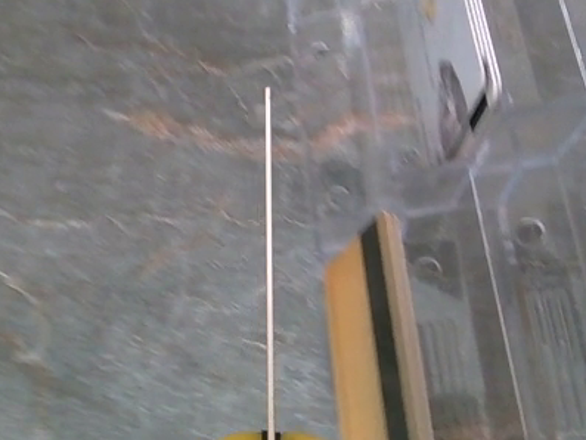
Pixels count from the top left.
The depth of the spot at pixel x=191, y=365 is 19.7 centimetres.
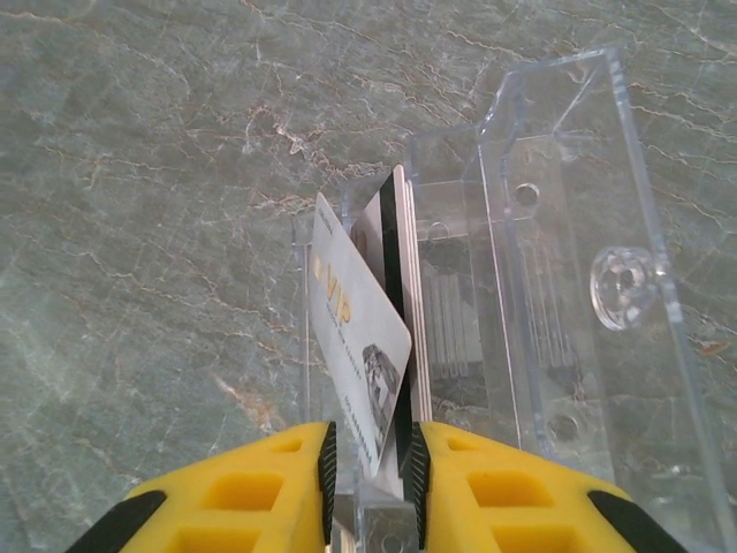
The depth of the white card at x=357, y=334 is 13.4 centimetres.
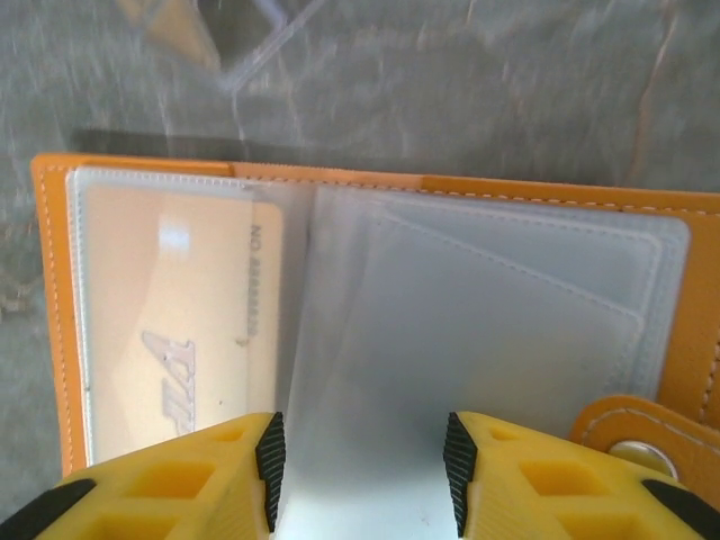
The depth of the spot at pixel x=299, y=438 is 10.8 centimetres.
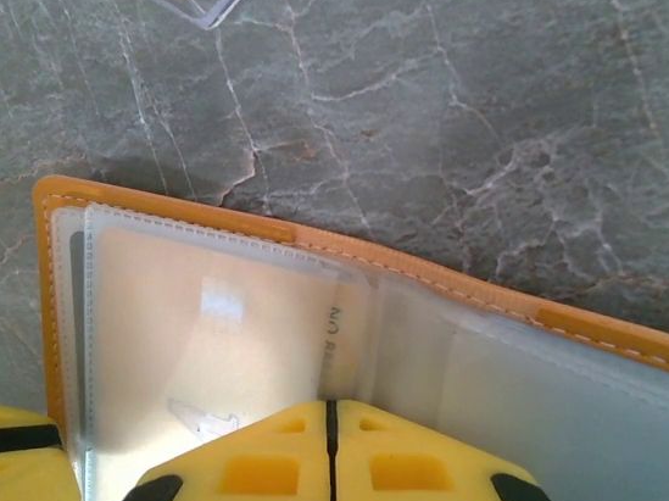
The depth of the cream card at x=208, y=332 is 9.3 centimetres.
